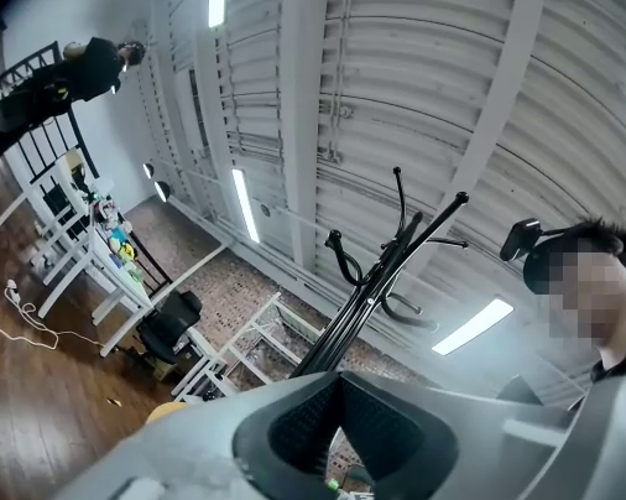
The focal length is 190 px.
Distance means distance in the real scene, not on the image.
Q: need distance point (208, 214) to point (369, 126)
A: 15.8 ft
Q: Can you tell me whether point (345, 344) or point (292, 316) is closer to the camera?
A: point (345, 344)
Q: how far away is point (402, 156) from the camera in this shot
A: 5.1 ft
